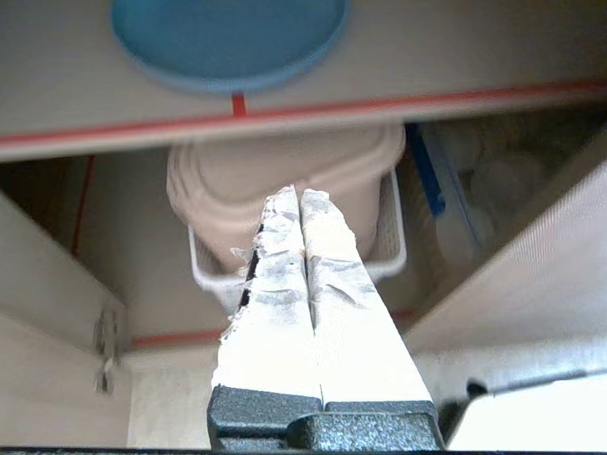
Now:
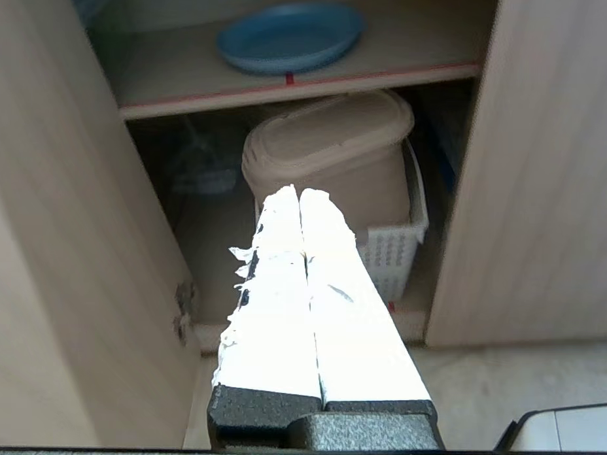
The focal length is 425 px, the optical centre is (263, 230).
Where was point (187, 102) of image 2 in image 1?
[74, 142]
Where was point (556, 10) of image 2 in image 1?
out of view
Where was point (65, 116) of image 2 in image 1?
out of view
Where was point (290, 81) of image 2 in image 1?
[239, 109]
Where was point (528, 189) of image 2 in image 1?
[547, 271]
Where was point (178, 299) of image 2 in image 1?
[97, 341]
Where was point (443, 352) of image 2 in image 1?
hidden
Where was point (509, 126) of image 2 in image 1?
[562, 233]
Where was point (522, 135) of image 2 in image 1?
[572, 239]
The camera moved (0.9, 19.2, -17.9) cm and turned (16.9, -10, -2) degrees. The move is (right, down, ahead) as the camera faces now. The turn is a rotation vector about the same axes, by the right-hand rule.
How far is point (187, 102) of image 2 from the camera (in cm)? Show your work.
Same point in image 1: (74, 142)
Lens distortion: small
Without the rotation = (74, 142) rotated by (-16.9, 10, 2) degrees = (161, 266)
Shift in y = 266 - 102 = 164 px
Pixels from centre = 266 - 230 = 36 px
Depth = (focal length * move down - pixels from centre * move ahead) / shift = (425 * 19.2 - 36 * (-17.9)) / 164 = (8160 - (-644.4)) / 164 = 8804.4 / 164 = 53.7 cm
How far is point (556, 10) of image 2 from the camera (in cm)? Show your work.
Same point in image 1: out of view, so can't triangulate
Depth by eye: about 33.7 cm
